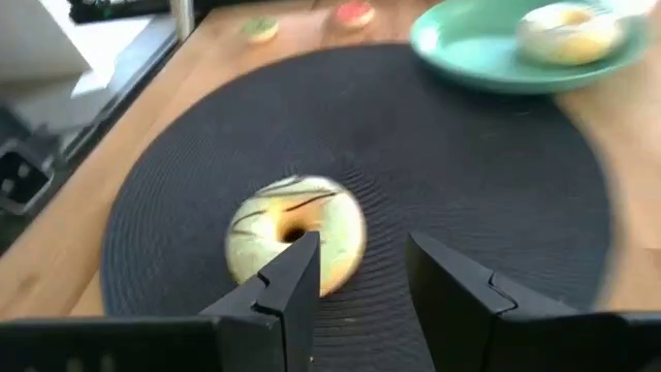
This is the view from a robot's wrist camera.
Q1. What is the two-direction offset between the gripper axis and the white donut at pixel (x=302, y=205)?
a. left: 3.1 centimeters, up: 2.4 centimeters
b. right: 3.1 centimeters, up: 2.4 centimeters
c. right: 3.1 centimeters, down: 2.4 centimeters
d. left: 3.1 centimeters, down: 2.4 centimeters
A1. d. left: 3.1 centimeters, down: 2.4 centimeters

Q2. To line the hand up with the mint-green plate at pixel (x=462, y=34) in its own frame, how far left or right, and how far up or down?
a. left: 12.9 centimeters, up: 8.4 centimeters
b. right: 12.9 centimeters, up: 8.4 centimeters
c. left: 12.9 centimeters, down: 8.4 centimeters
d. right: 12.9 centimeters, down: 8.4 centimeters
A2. b. right: 12.9 centimeters, up: 8.4 centimeters

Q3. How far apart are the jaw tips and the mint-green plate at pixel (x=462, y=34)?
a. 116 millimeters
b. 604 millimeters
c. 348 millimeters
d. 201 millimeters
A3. c. 348 millimeters

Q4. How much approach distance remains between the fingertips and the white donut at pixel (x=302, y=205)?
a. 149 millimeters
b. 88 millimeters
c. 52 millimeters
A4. b. 88 millimeters

